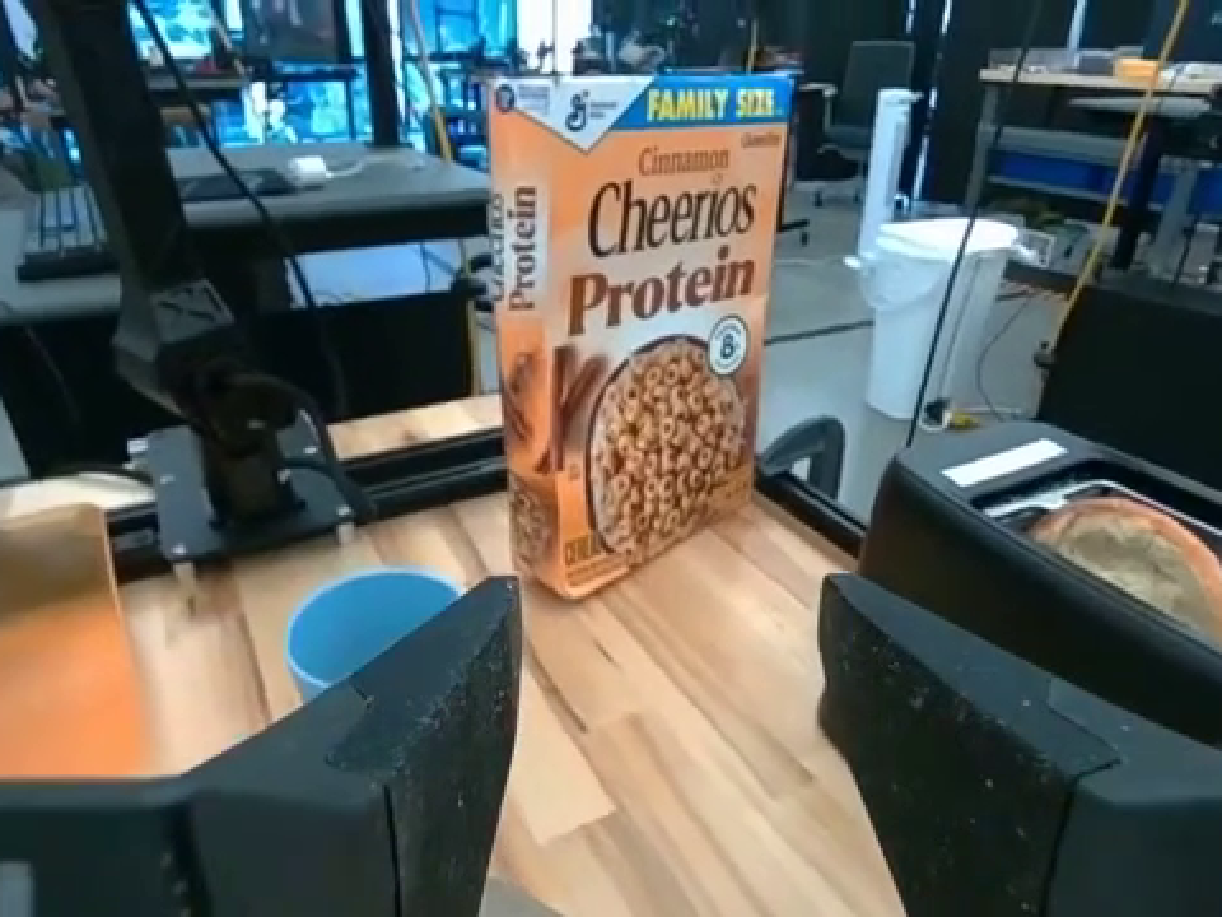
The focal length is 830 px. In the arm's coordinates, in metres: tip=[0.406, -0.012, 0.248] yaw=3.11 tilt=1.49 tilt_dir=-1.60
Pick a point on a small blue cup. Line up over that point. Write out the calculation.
Small blue cup: at (367, 610)
Going straight down, the gripper lands: below the image
Gap right in the image ≈ -0.118 m
Gap up in the image ≈ 0.222 m
Image right, in the arm's axes = (cos(yaw), sin(yaw)) = (cos(3.11), sin(3.11)) = (-1.000, 0.032)
Image up, in the arm's axes = (-sin(yaw), cos(yaw)) = (-0.032, -1.000)
Move = gap right × image right + gap up × image up = -0.118 × (-1.000, 0.032) + 0.222 × (-0.032, -1.000) = (0.111, -0.226) m
Goal = tip + move = (0.406, -0.012) + (0.111, -0.226) = (0.517, -0.238) m
Length of the move = √(0.111² + (-0.226)²) = 0.252 m
Already lined up (within 0.02 m)? 0.252 ≥ 0.02, so no
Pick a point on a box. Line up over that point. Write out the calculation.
Box: at (635, 156)
Going straight down, the gripper lands: below the image
Gap right in the image ≈ 0.006 m
Gap up in the image ≈ 0.378 m
Image right, in the arm's axes = (cos(yaw), sin(yaw)) = (cos(3.11), sin(3.11)) = (-1.000, 0.032)
Image up, in the arm's axes = (-sin(yaw), cos(yaw)) = (-0.032, -1.000)
Move = gap right × image right + gap up × image up = 0.006 × (-1.000, 0.032) + 0.378 × (-0.032, -1.000) = (-0.018, -0.378) m
Goal = tip + move = (0.406, -0.012) + (-0.018, -0.378) = (0.388, -0.390) m
Length of the move = √((-0.018)² + (-0.378)²) = 0.378 m
Already lined up (within 0.02 m)? 0.378 ≥ 0.02, so no
